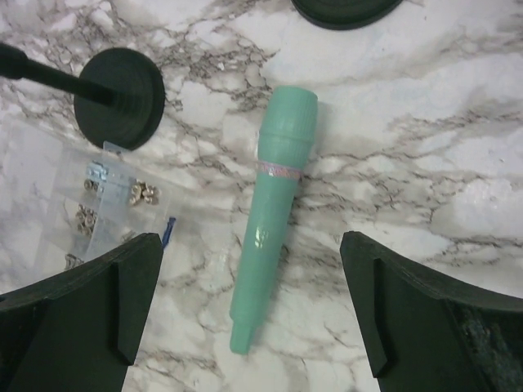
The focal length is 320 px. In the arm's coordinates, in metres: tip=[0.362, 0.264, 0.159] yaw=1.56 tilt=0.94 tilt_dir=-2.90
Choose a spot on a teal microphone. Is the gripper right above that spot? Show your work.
Teal microphone: at (286, 142)
Where the gripper would land: (309, 224)
Error right in the image ≈ -0.009 m
Error up in the image ≈ 0.065 m
Image right, in the arm's axes = (cos(yaw), sin(yaw)) = (cos(1.56), sin(1.56)) = (0.011, 1.000)
Image up, in the arm's axes = (-sin(yaw), cos(yaw)) = (-1.000, 0.011)
Move = error right * image right + error up * image up = -0.009 * (0.011, 1.000) + 0.065 * (-1.000, 0.011) = (-0.065, -0.008) m
Target = tip + move = (0.362, 0.264) + (-0.065, -0.008) = (0.297, 0.256) m
Length of the move = sqrt((-0.065)^2 + (-0.008)^2) = 0.065 m
Lined up (within 0.02 m)? 0.065 >= 0.02, so no
